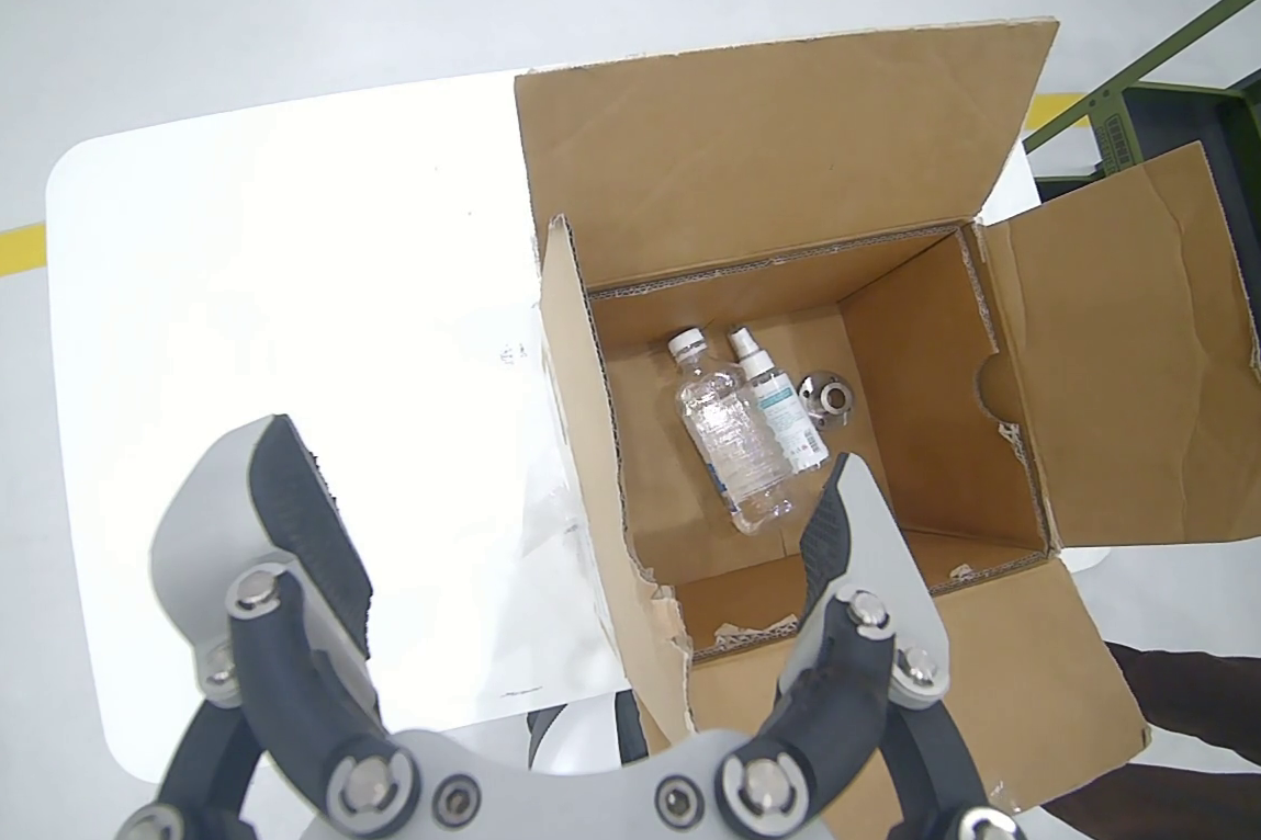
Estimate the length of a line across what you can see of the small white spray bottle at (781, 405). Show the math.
Actual size ≈ 13.9 cm
Endpoints: (740, 328), (815, 470)
Size in the image = √((815 - 740)² + (470 - 328)²) = 161 px
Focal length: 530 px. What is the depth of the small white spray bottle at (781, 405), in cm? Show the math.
Depth = focal length × actual size / size in the image = 530 × 13.9 / 161 = 45.8 cm
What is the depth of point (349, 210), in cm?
48.2
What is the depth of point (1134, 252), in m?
0.283
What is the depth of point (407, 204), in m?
0.487
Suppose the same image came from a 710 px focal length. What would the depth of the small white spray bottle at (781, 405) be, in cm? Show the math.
Depth = focal length × actual size / size in the image = 710 × 13.9 / 161 = 61.3 cm
